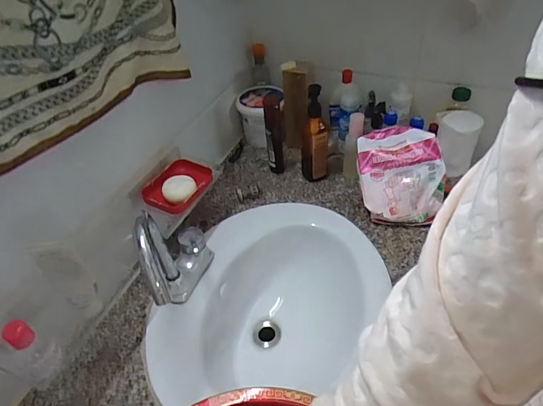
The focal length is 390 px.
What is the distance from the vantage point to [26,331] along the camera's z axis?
502 millimetres

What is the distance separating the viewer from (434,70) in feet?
3.126

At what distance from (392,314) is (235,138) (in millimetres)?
974

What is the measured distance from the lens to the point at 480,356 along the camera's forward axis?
0.843 feet

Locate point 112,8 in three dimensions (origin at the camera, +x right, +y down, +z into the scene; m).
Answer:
(-0.263, -0.323, 0.646)

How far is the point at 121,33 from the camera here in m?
0.676

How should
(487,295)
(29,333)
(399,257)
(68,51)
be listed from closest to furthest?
(487,295), (29,333), (68,51), (399,257)

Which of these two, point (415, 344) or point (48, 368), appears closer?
point (415, 344)

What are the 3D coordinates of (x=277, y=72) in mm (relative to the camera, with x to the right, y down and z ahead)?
(19, -405, 1208)

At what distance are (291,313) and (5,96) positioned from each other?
0.650m

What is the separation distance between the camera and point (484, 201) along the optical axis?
9.38 inches

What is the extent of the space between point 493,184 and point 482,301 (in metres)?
0.073

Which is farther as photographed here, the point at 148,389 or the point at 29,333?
the point at 148,389

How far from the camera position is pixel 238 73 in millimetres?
1133

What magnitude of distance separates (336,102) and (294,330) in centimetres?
60.4

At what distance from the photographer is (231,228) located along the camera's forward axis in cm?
87.3

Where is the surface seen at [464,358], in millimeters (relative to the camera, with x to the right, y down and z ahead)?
(127, 103, 257)

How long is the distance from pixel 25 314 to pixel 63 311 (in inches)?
1.94

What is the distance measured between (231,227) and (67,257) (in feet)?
1.270

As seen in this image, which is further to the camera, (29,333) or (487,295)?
(29,333)

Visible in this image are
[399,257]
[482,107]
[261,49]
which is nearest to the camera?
[399,257]

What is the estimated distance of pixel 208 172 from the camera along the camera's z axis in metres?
0.844

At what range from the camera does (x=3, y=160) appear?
1.656 feet
